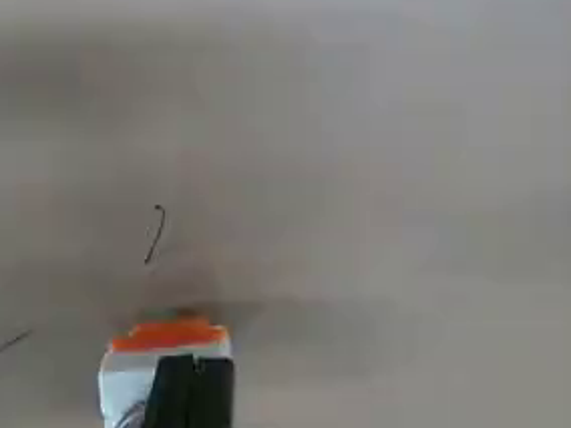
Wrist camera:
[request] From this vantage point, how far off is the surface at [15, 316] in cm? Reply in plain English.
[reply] It's 26.0 centimetres away.
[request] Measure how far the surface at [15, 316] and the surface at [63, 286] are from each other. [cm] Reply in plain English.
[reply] Roughly 1.9 centimetres.
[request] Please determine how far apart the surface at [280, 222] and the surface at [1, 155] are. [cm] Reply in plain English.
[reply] Roughly 9.3 centimetres in a straight line.
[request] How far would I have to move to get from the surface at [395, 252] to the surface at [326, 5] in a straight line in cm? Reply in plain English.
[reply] ~8.4 centimetres
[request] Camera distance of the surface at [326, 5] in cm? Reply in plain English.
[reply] Maybe 23.9 centimetres.
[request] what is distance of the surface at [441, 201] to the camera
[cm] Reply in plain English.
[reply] About 26.0 centimetres.
